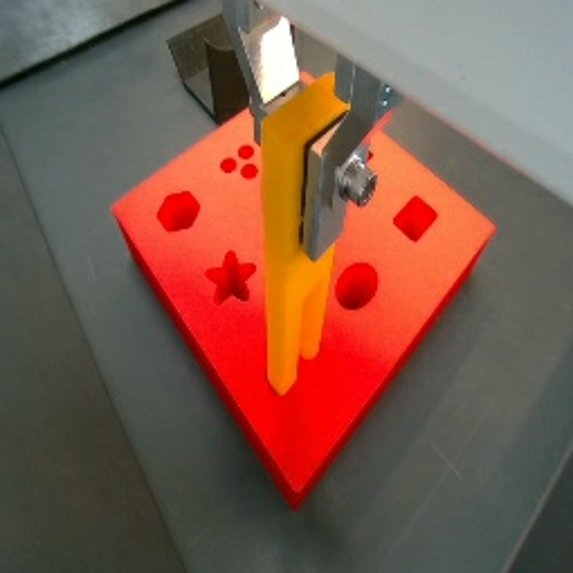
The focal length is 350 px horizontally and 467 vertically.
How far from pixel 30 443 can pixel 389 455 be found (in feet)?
0.790

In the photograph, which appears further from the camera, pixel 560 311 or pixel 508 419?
pixel 560 311

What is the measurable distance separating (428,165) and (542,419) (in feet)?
0.724

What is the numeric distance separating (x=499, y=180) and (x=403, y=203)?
163 millimetres

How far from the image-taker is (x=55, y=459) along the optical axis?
0.213 m

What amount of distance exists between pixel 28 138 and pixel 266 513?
420 mm

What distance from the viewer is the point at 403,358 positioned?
264mm

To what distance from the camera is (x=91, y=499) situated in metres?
0.212

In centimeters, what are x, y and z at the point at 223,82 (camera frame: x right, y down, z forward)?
(-7.1, -17.3, 39.4)

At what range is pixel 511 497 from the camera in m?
0.252

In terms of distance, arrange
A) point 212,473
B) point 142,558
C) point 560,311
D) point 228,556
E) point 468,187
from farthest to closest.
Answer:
point 468,187, point 560,311, point 212,473, point 228,556, point 142,558

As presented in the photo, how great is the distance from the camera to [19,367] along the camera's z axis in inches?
9.27

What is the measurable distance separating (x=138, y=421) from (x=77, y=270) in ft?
0.447

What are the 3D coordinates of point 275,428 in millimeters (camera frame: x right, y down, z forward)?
(-7, 67, 221)

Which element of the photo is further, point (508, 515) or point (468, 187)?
point (468, 187)

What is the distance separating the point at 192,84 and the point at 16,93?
0.229m

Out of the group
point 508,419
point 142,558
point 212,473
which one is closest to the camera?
point 142,558

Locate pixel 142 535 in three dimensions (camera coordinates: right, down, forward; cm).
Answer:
(-9.2, 12.0, 22.0)

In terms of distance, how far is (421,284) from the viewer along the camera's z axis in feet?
0.880

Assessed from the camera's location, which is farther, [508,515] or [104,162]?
[104,162]

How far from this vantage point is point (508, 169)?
15.60 inches

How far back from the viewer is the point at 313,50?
0.493 m

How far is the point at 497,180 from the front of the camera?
388 mm
